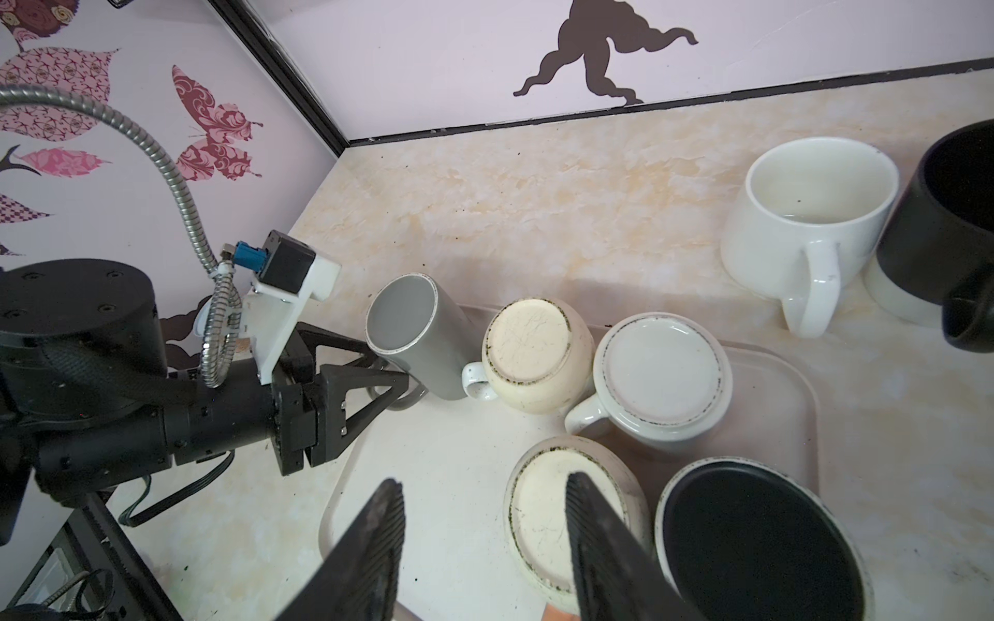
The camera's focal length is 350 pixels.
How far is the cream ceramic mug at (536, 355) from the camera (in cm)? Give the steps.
True size ≈ 8.3 cm
Opposite edges: (481, 355), (593, 356)
Apparent size = sqrt((593 - 481)^2 + (356 - 355)^2) = 112 px
Depth = focal length * true size / apparent size = 350 * 8.3 / 112 = 25.9 cm
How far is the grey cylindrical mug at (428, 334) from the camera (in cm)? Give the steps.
True size ≈ 7.1 cm
Opposite edges: (403, 370), (453, 300)
Apparent size = sqrt((453 - 403)^2 + (370 - 300)^2) = 86 px
Depth = focal length * true size / apparent size = 350 * 7.1 / 86 = 28.9 cm
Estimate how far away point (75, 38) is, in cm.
47.8
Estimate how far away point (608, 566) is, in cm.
6.6
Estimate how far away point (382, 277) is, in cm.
51.4
